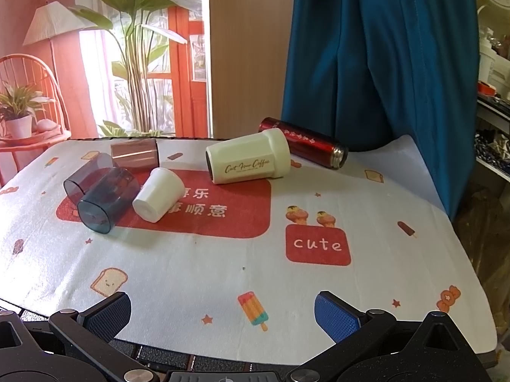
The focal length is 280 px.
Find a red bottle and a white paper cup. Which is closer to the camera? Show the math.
Red bottle: at (306, 144), depth ~ 53.2 cm
White paper cup: at (163, 188), depth ~ 40.0 cm
Comparison: 40.0 < 53.2
Answer: white paper cup
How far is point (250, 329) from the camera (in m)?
0.286
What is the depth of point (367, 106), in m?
0.498
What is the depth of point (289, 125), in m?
0.565
